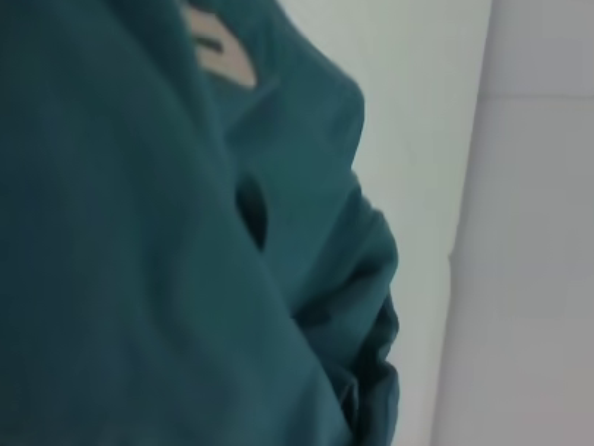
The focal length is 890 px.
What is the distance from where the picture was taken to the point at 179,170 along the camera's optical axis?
21.4 centimetres

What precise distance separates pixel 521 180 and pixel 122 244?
73.9cm

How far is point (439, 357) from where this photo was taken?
858 millimetres

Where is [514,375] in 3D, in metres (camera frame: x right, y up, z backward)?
(0.200, -0.140, -0.832)

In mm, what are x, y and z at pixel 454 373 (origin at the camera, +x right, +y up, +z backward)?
(148, -142, -851)

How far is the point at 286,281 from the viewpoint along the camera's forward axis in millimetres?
353

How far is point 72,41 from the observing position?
190 millimetres

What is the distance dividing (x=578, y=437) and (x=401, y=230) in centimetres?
27.5

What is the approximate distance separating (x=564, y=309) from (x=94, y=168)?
709mm

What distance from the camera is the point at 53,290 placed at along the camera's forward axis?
19.2 cm

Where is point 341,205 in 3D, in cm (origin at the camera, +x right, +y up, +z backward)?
(1.9, 0.8, -38.2)

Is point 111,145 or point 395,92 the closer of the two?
point 111,145

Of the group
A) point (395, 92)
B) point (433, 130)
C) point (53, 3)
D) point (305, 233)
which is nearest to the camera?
point (53, 3)

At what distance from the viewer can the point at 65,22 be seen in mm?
189

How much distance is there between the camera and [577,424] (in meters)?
0.799

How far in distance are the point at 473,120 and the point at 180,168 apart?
76.1 cm

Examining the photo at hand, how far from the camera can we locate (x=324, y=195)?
0.368m

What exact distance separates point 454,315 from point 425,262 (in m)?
0.130

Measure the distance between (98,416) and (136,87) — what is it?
0.076m

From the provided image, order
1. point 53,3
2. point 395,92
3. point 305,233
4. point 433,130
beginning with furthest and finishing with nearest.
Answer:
1. point 433,130
2. point 395,92
3. point 305,233
4. point 53,3

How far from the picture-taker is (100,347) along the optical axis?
20.3 centimetres

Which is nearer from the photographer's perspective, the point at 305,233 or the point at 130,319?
the point at 130,319

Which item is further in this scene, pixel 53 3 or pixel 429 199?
pixel 429 199
